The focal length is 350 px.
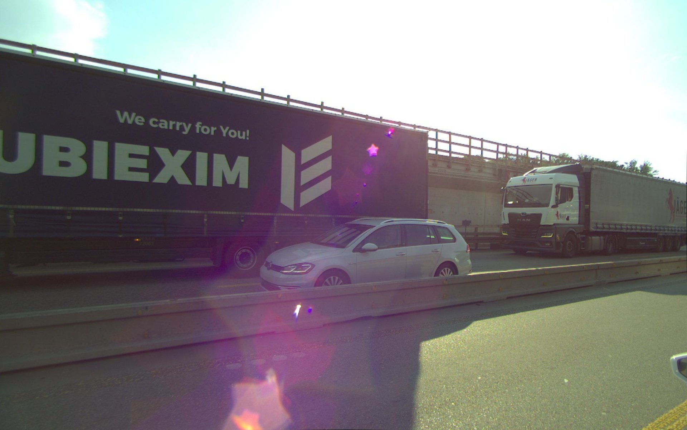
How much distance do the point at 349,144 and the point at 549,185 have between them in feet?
32.7

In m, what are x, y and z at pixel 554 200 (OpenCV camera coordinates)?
(8.67, -0.66, 14.64)

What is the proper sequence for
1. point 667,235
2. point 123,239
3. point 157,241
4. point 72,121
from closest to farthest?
point 72,121 < point 123,239 < point 157,241 < point 667,235

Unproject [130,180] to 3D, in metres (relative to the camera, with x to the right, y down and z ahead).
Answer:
(-4.23, -0.70, 6.93)

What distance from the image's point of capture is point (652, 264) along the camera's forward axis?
10.7 metres

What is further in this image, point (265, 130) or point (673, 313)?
point (265, 130)

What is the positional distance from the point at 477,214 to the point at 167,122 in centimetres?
2042

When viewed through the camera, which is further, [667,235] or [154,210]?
[667,235]

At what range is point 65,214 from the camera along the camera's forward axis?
6411 mm

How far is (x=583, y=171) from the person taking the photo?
1604cm

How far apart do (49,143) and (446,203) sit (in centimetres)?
1940

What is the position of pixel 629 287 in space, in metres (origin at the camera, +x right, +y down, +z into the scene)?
(6.52, 1.54, 8.10)

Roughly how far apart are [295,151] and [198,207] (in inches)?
102

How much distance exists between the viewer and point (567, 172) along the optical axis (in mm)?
15539

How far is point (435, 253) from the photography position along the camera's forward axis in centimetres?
704

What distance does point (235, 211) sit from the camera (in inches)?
319

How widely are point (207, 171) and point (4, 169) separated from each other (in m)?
3.27

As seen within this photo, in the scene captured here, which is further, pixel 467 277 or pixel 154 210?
pixel 154 210

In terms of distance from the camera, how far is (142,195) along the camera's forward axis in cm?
707

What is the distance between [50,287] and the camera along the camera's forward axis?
663cm

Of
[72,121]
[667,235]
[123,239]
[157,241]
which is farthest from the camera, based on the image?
[667,235]

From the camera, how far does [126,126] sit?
6890 mm

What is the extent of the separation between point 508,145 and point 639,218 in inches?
320
